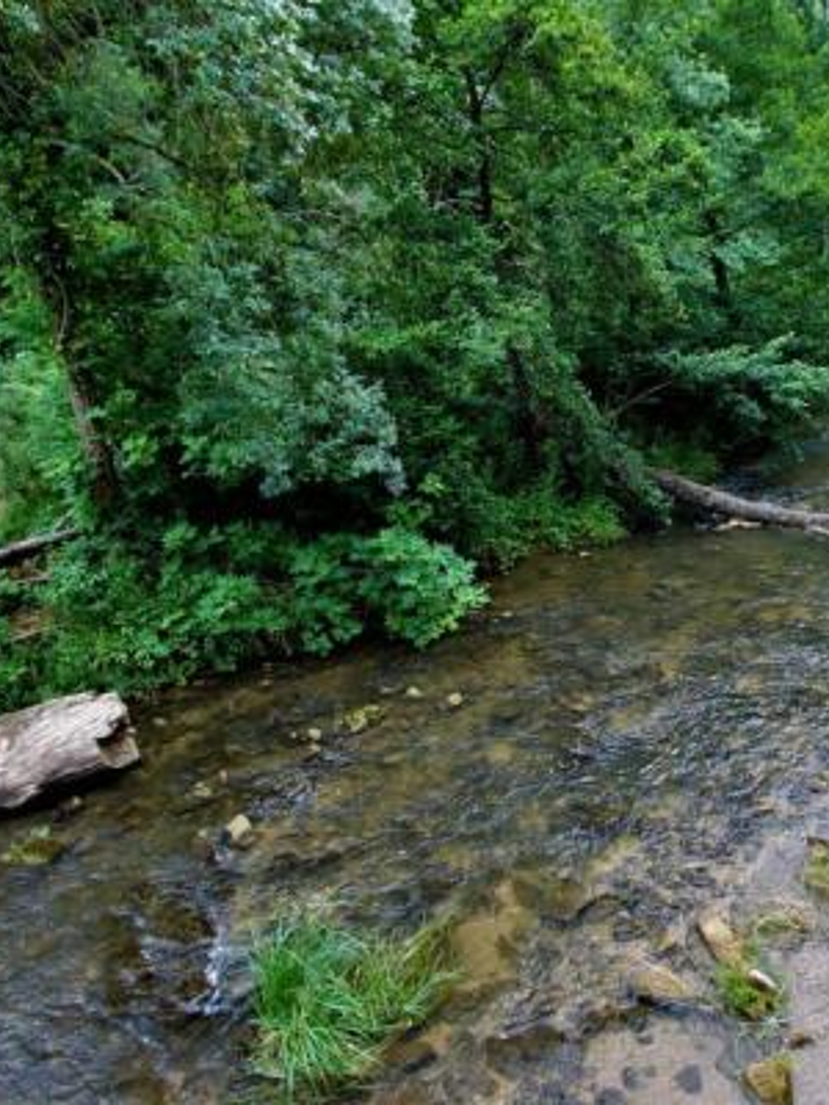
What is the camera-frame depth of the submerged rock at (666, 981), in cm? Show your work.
Edge pixels: (629, 982), (695, 990)
Real size across the line of sight ≈ 26.4 cm
Size in the image = √((695 − 629)² + (990 − 982)²) = 66 px
Focal length ≈ 770 px
Depth = focal length × real size ÷ size in the image = 770 × 26.4 ÷ 66 = 308.0 cm
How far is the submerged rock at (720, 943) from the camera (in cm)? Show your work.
Edge pixels: (705, 913), (740, 967)
Real size across the line of sight ≈ 26.8 cm
Size in the image = √((740 − 705)² + (967 − 913)²) = 64 px
Depth = focal length × real size ÷ size in the image = 770 × 26.8 ÷ 64 = 322.4 cm
